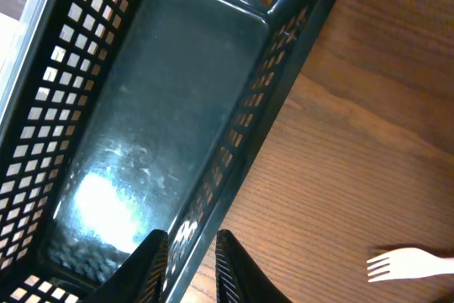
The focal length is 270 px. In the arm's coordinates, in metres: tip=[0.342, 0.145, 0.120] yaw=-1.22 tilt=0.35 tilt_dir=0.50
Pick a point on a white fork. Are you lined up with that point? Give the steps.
White fork: pixel (406, 263)
Spot straight below the gripper: (199, 179)
Offset right in the picture ≈ 0.168 m
Offset up in the picture ≈ -0.068 m
Picture right, in the arm's axes = (cos(yaw), sin(yaw)) = (cos(-1.22), sin(-1.22)) = (0.344, -0.939)
Picture up, in the arm's axes = (-sin(yaw), cos(yaw)) = (0.939, 0.344)
Move = offset right × picture right + offset up × picture up = 0.168 × (0.344, -0.939) + (-0.068) × (0.939, 0.344) = (-0.006, -0.181) m
Target = tip + move = (0.342, 0.145) + (-0.006, -0.181) = (0.336, -0.036) m
Distance to move = √((-0.006)² + (-0.181)²) = 0.181 m
Lined up (within 0.02 m)? 0.181 ≥ 0.02, so no
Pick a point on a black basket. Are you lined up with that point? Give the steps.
Black basket: pixel (148, 96)
Spot straight below the gripper: (199, 179)
Offset right in the picture ≈ -0.041 m
Offset up in the picture ≈ 0.067 m
Picture right, in the arm's axes = (cos(yaw), sin(yaw)) = (cos(-1.22), sin(-1.22)) = (0.344, -0.939)
Picture up, in the arm's axes = (-sin(yaw), cos(yaw)) = (0.939, 0.344)
Move = offset right × picture right + offset up × picture up = -0.041 × (0.344, -0.939) + 0.067 × (0.939, 0.344) = (0.049, 0.062) m
Target = tip + move = (0.342, 0.145) + (0.049, 0.062) = (0.391, 0.207) m
Distance to move = √(0.049² + 0.062²) = 0.079 m
Lined up (within 0.02 m)? 0.079 ≥ 0.02, so no
